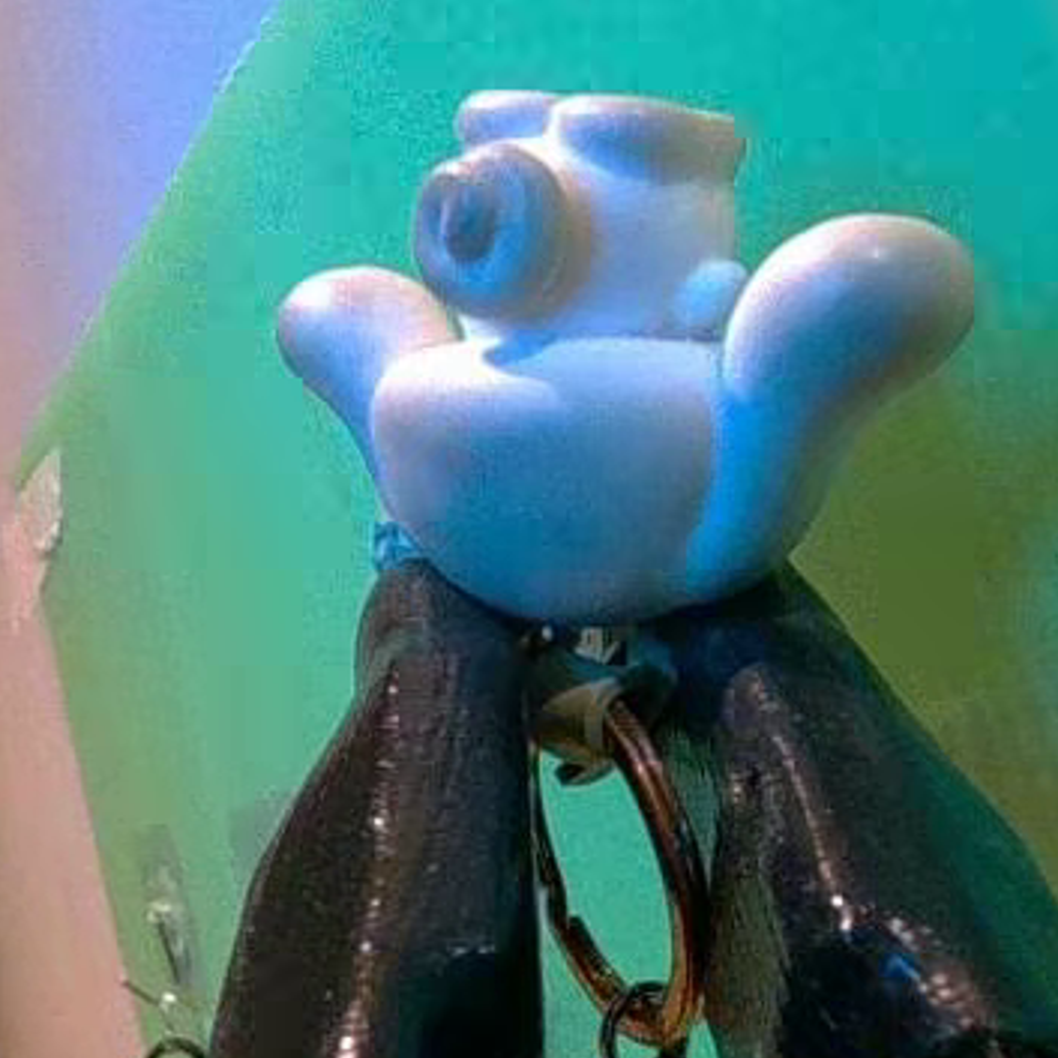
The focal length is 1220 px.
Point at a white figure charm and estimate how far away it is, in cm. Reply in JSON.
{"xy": [609, 448], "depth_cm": 8.1}
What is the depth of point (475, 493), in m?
0.084
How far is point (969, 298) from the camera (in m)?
0.077
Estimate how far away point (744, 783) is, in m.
0.071
